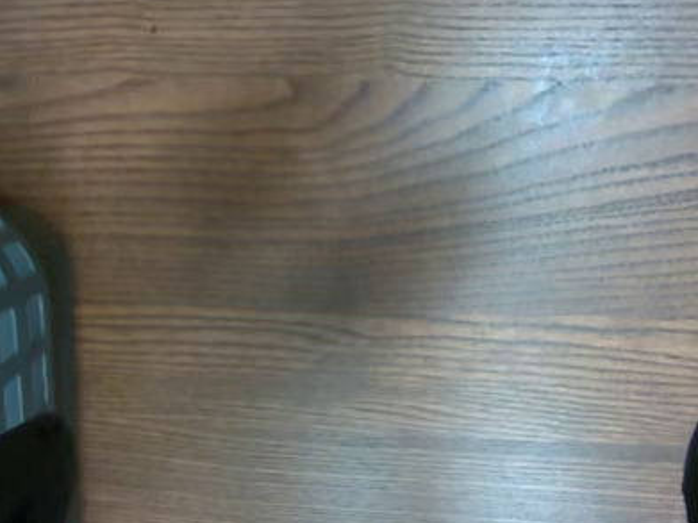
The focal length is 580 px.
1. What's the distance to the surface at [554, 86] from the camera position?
10.8 in
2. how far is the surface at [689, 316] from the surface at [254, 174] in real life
9.4 in
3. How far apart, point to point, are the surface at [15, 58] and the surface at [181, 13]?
3.7 in
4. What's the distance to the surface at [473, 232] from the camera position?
11.7 in
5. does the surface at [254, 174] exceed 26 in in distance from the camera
no
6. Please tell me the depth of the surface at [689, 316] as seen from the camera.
11.5 in
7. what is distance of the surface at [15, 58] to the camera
12.0 in
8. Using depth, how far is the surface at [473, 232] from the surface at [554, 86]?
3.2 in
